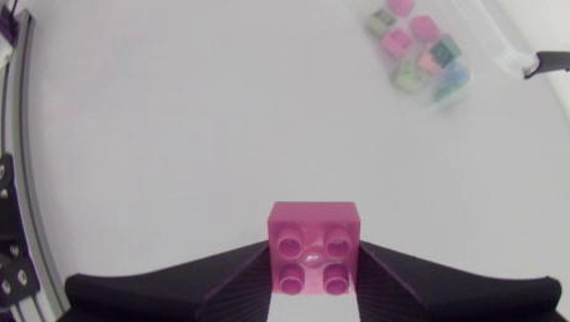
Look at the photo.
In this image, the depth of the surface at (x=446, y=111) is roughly three hundred twenty-eight millimetres.
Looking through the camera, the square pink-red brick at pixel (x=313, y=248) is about ninety-five millimetres away.
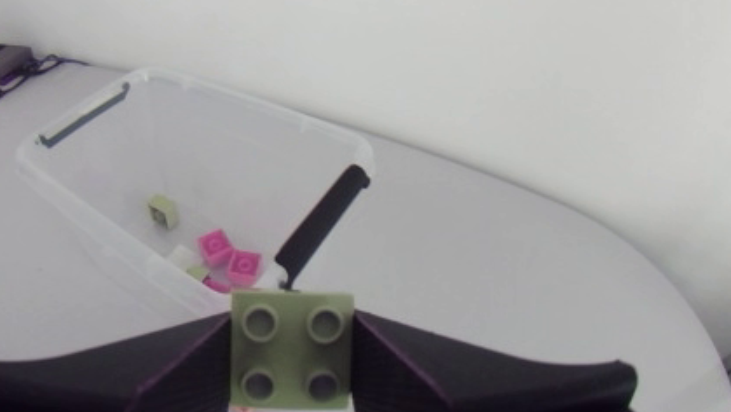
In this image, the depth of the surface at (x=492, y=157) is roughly six hundred twenty-one millimetres.
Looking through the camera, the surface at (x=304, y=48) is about five hundred eighty-eight millimetres away.
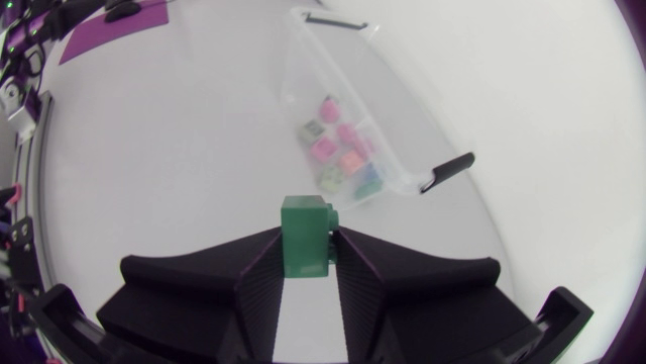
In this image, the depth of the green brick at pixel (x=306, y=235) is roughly ninety-one millimetres.
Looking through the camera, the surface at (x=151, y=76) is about three hundred thirty-five millimetres away.
